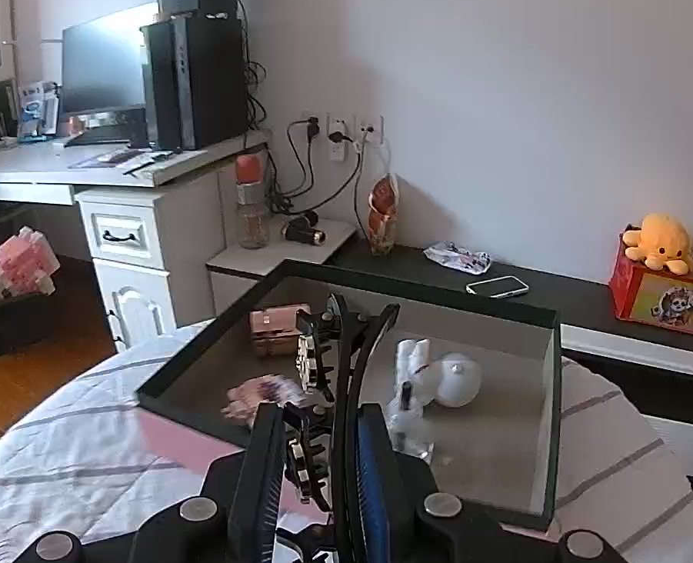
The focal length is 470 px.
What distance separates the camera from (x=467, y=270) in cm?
126.6

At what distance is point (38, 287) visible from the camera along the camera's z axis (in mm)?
141

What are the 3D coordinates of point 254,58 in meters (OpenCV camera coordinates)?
(-0.273, -0.694, 1.334)

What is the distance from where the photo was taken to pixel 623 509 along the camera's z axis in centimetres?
26.2

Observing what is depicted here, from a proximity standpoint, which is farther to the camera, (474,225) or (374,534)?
(474,225)

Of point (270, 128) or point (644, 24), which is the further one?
point (270, 128)

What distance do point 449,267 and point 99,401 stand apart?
41.79 inches

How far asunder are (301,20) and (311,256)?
701 mm

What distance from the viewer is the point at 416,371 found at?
13.50 inches

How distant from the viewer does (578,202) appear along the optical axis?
3.880 ft

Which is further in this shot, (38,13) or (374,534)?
(38,13)

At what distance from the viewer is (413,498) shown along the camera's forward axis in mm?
78

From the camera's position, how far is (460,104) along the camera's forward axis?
1.19m

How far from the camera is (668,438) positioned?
0.94 m

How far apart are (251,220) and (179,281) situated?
25.9cm

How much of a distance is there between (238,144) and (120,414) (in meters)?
1.08

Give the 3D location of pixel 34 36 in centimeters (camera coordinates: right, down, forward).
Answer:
(-140.0, -114.9, 161.1)
